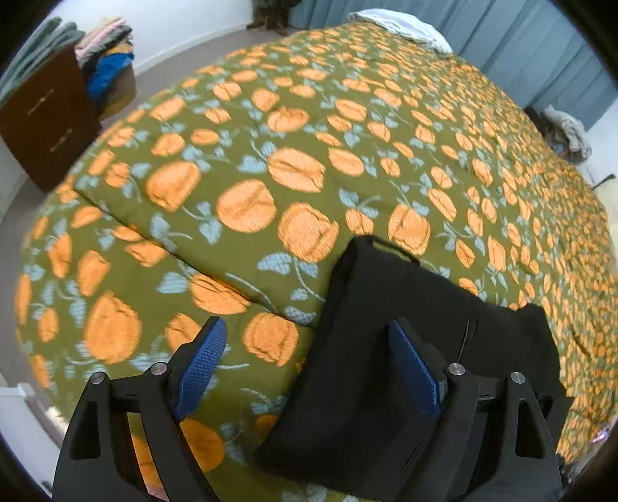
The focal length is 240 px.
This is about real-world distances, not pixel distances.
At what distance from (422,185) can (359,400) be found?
0.234m

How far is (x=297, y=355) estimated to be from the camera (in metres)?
0.145

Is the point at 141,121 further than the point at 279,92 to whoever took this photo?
No

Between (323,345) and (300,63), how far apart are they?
1.391 feet

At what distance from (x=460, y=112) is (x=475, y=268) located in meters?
0.409

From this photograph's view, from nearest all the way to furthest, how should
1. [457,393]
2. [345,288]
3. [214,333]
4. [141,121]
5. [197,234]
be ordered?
[457,393] → [214,333] → [345,288] → [197,234] → [141,121]

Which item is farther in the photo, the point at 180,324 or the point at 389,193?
the point at 389,193

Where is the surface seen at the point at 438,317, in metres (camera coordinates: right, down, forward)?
(0.081, 0.038, 0.127)

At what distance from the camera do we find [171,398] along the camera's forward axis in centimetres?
5.7

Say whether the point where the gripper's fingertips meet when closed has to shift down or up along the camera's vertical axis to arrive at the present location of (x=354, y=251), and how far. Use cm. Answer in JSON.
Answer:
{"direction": "up", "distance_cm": 3.7}

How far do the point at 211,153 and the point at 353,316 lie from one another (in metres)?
0.189

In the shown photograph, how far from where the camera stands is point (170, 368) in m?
0.068

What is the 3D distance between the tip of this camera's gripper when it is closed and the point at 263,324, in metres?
0.035

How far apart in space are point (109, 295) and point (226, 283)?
94mm

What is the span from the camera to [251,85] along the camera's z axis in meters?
0.258

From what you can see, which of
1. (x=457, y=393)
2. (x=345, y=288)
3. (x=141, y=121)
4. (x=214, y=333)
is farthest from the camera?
(x=141, y=121)

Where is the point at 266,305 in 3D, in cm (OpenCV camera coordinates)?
(-2.6, 3.4, 15.8)

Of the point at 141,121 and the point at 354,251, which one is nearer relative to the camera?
the point at 354,251

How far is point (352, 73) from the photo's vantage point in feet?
1.070

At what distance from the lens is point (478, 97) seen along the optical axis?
1.723ft

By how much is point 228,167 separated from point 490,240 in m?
0.315

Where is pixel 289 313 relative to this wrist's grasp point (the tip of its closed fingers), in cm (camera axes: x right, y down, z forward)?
(-1.1, 0.4, 2.7)

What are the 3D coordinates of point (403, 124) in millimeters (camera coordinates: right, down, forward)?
(137, -183, 279)

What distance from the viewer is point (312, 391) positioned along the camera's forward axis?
0.101 m

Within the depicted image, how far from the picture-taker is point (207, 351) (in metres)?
0.090

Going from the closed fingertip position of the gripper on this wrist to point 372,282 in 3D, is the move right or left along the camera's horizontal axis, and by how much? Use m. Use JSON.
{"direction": "right", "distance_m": 0.036}

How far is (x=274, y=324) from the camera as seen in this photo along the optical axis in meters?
0.152
